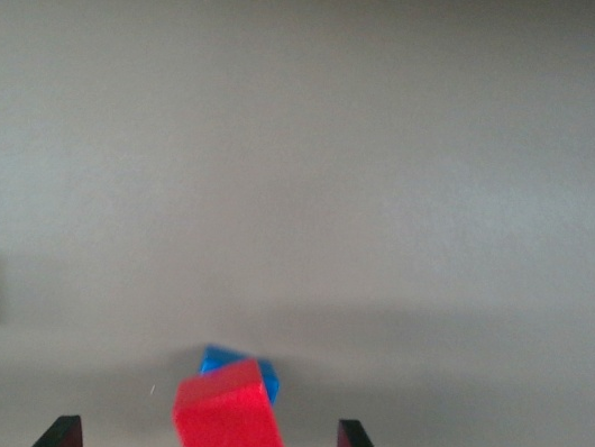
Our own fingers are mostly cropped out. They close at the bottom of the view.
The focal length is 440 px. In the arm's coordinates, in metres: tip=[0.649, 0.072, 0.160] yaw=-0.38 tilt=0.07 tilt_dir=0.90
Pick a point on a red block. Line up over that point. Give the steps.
Red block: at (229, 425)
Spot straight below the gripper: (222, 344)
Error right in the picture ~ 0.006 m
Error up in the picture ~ -0.020 m
Picture right, in the arm's axes = (cos(yaw), sin(yaw)) = (cos(-0.38), sin(-0.38)) = (0.929, -0.371)
Picture up, in the arm's axes = (-sin(yaw), cos(yaw)) = (0.371, 0.929)
Move = error right * picture right + error up * picture up = 0.006 * (0.929, -0.371) + (-0.020) * (0.371, 0.929) = (-0.002, -0.021) m
New position = tip + move = (0.649, 0.072) + (-0.002, -0.021) = (0.647, 0.051) m
Length of the move = sqrt((-0.002)**2 + (-0.021)**2) = 0.021 m
Lined up before moving (within 0.02 m)? 0.021 >= 0.02, so no
